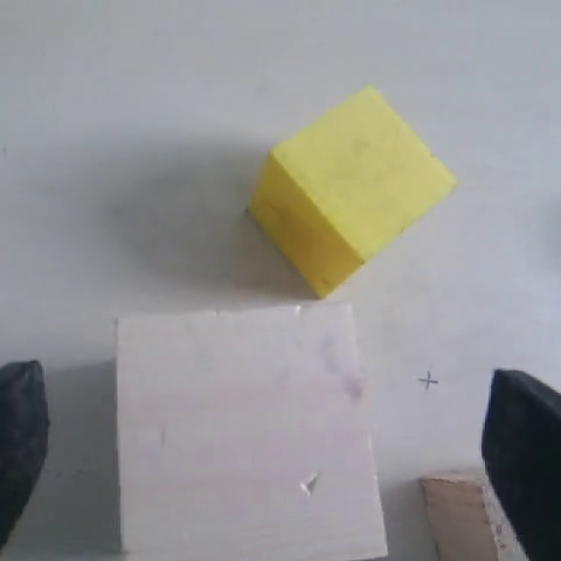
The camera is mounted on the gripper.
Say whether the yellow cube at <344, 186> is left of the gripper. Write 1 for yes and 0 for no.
0
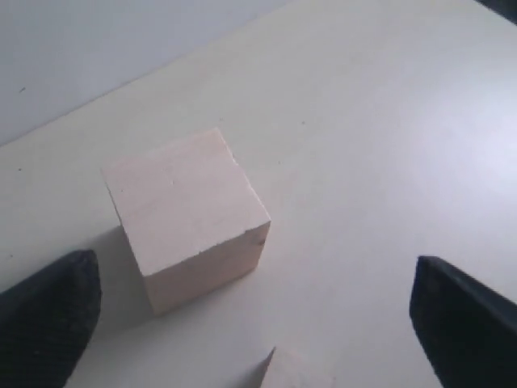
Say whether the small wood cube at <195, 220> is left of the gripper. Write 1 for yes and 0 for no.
1
